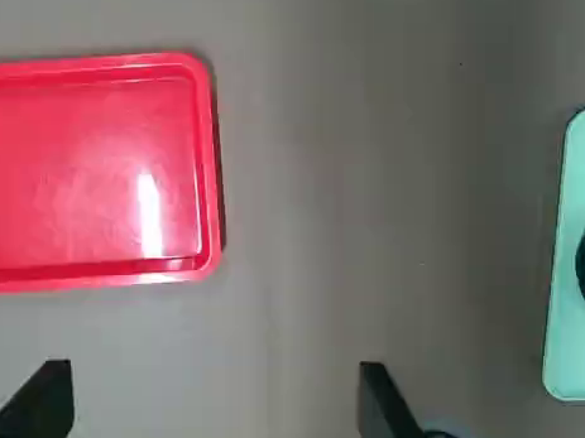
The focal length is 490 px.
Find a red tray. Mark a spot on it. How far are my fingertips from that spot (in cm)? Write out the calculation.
Where the fingertips would meet: pixel (218, 370), depth ≈ 15.6 cm
Red tray: pixel (72, 169), depth ≈ 57.8 cm
Forward = object depth − fingertip depth = 57.8 − 15.6 = 42.2 cm
Right of the fingertips ≈ -19.5 cm
Down from the fingertips ≈ -10.0 cm
Straight-line distance = √(forward² + right² + down²) = √(42.2² + (-19.5)² + (-10.0)²) = 47.6 cm
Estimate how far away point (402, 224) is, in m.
0.604
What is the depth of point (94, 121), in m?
0.572
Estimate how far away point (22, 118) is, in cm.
56.7
